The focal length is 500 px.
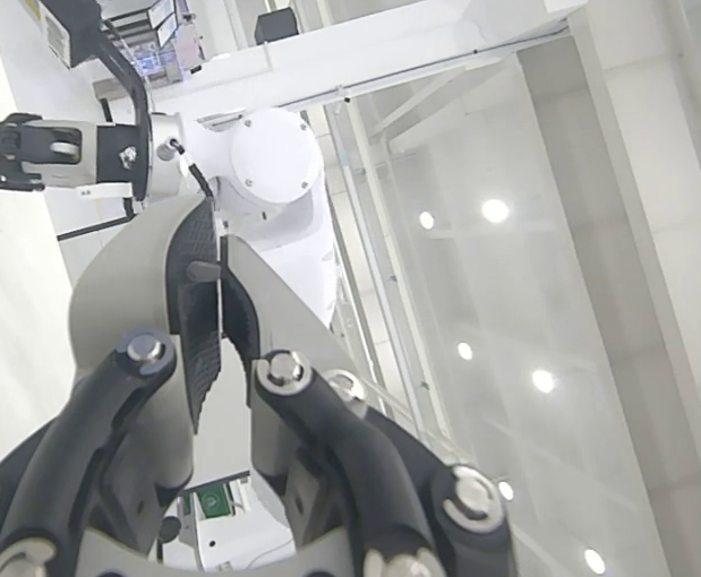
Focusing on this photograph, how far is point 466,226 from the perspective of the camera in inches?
170.38

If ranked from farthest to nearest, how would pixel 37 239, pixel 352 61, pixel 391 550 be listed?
pixel 352 61, pixel 37 239, pixel 391 550

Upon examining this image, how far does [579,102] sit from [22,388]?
352.1cm

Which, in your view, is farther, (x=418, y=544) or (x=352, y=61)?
(x=352, y=61)

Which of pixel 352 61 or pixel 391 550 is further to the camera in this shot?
pixel 352 61

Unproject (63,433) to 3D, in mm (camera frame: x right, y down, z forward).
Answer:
(-42, 22, 70)

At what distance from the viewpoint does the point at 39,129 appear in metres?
0.28

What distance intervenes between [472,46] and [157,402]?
346.1 centimetres

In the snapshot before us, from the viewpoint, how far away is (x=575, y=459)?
4.25 meters

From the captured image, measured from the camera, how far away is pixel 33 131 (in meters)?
0.28

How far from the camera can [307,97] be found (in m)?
2.94

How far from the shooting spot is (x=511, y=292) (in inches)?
165.95

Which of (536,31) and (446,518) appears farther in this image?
(536,31)

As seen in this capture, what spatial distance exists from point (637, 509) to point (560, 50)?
2.85 m

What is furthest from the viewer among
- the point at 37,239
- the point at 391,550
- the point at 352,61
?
the point at 352,61

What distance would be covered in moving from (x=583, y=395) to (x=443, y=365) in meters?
1.26

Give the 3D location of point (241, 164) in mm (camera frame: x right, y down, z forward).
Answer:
(-76, -87, 338)

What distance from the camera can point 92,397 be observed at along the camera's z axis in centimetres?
7.5

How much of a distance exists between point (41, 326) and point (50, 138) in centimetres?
30.8

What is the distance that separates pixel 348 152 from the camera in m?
4.75

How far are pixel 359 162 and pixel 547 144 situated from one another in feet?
5.53

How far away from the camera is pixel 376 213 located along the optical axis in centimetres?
491.6

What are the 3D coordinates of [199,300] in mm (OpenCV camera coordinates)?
(-34, 3, 108)
